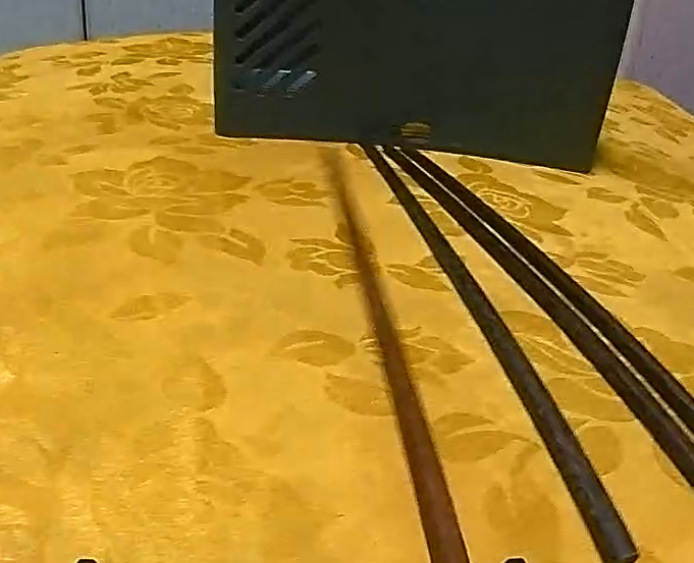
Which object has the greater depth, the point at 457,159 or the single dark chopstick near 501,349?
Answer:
the point at 457,159
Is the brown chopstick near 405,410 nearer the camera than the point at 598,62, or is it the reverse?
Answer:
the brown chopstick near 405,410
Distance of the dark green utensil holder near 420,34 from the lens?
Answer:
approx. 293 mm
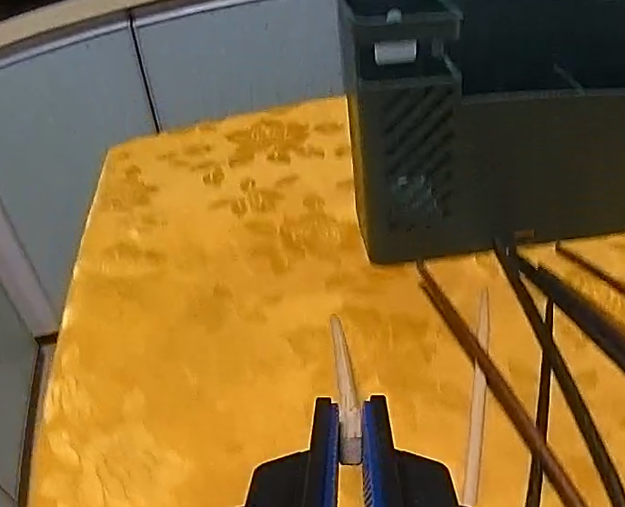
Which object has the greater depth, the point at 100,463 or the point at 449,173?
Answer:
the point at 449,173
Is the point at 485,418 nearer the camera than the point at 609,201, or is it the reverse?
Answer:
the point at 485,418
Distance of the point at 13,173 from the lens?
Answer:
approx. 983 mm
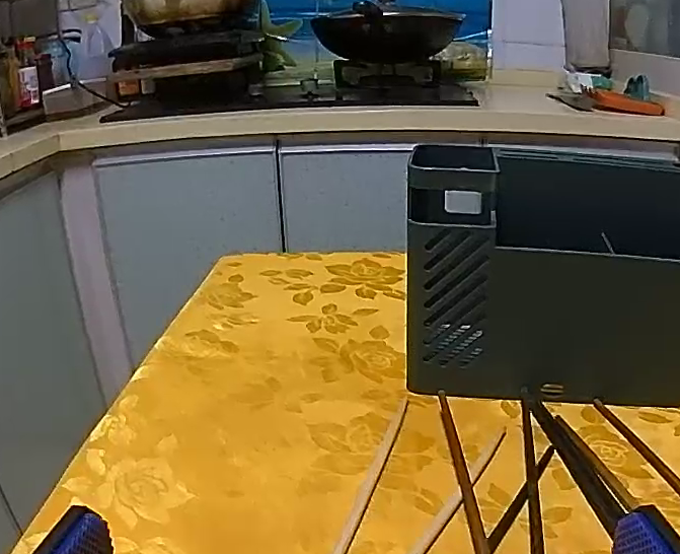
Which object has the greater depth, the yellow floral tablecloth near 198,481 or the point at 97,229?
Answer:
the point at 97,229
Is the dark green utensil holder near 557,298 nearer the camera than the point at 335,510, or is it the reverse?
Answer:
the point at 335,510
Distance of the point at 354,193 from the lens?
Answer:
approx. 1119 mm
